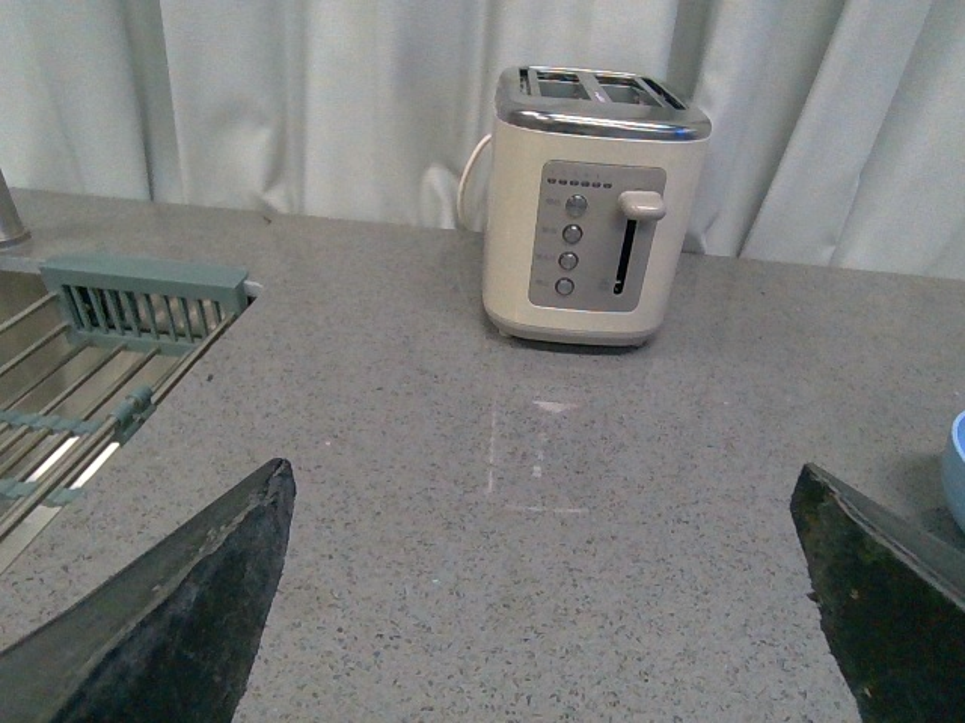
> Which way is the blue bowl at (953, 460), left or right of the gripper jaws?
Right, I think.
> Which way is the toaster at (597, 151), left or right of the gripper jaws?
Right, I think.
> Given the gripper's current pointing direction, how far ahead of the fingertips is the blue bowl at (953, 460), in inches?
Looks like 7.6 in.
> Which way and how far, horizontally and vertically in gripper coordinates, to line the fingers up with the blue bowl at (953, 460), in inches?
Move 10.3 in right and 5.9 in down.
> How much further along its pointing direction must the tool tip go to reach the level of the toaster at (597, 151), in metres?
Close to 0.337 m.
